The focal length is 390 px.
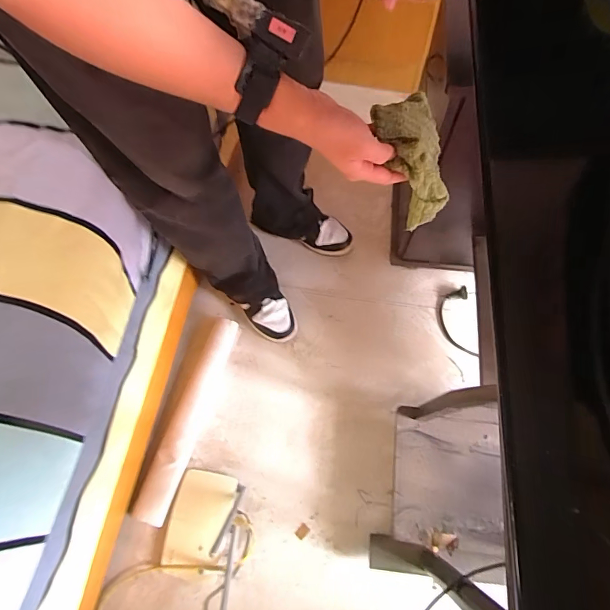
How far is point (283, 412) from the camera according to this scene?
0.893 m

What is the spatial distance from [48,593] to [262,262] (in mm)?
668

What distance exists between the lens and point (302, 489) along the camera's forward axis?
32.67 inches

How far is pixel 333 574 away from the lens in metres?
0.775

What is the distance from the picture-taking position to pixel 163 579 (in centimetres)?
76.8

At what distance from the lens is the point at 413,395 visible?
34.78 inches

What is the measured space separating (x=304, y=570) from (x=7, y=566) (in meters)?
0.526

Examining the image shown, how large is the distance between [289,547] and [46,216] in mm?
739

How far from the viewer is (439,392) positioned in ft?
2.900

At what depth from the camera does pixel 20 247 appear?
470mm

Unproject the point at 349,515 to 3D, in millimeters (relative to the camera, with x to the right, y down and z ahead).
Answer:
(93, 439, 807)

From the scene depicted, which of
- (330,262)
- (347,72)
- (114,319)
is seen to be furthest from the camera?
(347,72)

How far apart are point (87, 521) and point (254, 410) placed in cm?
38.4

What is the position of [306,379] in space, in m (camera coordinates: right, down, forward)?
(0.003, 0.178, 0.919)

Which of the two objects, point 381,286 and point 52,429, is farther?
point 381,286

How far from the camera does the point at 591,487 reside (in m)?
0.173

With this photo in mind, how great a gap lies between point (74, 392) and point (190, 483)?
39.2cm

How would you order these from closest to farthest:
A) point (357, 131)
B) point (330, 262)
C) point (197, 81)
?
1. point (197, 81)
2. point (357, 131)
3. point (330, 262)

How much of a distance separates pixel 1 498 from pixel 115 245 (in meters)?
0.338

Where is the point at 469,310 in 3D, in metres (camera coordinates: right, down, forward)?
(0.397, 0.012, 0.936)

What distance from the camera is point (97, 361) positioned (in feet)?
1.931

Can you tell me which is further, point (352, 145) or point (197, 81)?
point (352, 145)

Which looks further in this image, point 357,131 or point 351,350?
point 351,350
